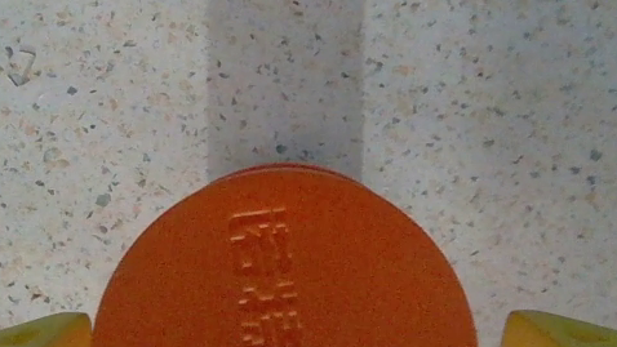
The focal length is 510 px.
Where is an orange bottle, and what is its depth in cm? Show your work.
Pixel: (283, 315)
Edge pixels: (100, 308), (469, 308)
Size in the image = 469 - 100 = 369 px
Real size ~ 6.1 cm
Distance from the camera = focal length * real size / size in the image = 510 * 6.1 / 369 = 8.4 cm
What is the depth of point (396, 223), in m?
0.08
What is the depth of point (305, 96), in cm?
17.5
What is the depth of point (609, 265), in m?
0.17
